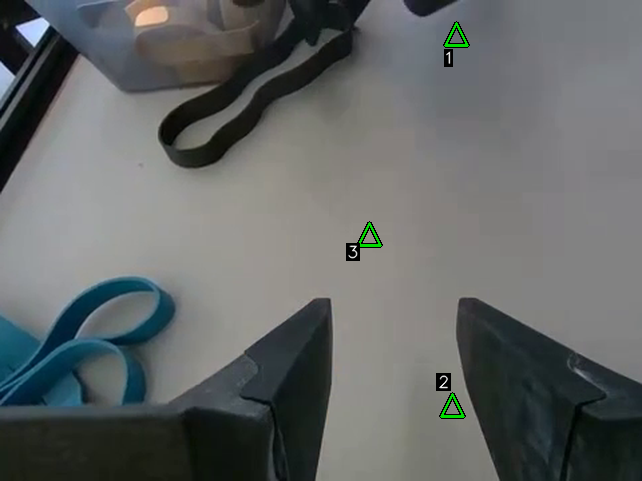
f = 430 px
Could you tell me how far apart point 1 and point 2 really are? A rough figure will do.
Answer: 23cm
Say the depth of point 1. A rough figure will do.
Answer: 27cm
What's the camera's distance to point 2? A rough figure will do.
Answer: 16cm
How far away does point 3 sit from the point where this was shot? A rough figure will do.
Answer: 21cm
